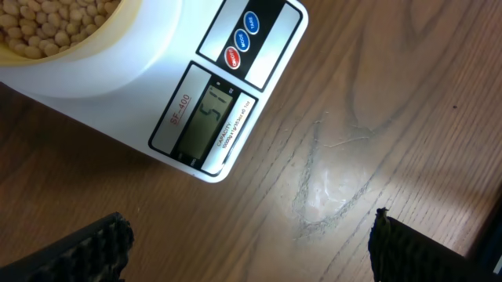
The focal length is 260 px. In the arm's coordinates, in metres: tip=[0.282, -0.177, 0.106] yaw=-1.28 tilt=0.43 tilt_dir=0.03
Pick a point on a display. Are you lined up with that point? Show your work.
Display: at (212, 117)
Spot straight below the gripper: (235, 176)
Offset right in the image: about -0.017 m
Offset up in the image: about 0.047 m
Image right, in the arm's axes = (cos(yaw), sin(yaw)) = (cos(-1.28), sin(-1.28)) = (0.287, -0.958)
Image up, in the arm's axes = (-sin(yaw), cos(yaw)) = (0.958, 0.287)
Move = offset right * image right + offset up * image up = -0.017 * (0.287, -0.958) + 0.047 * (0.958, 0.287) = (0.040, 0.030) m
New position = tip + move = (0.282, -0.177) + (0.040, 0.030) = (0.322, -0.147) m
Distance to move = sqrt(0.040^2 + 0.030^2) = 0.050 m
Lined up (within 0.02 m)? 0.050 >= 0.02, so no
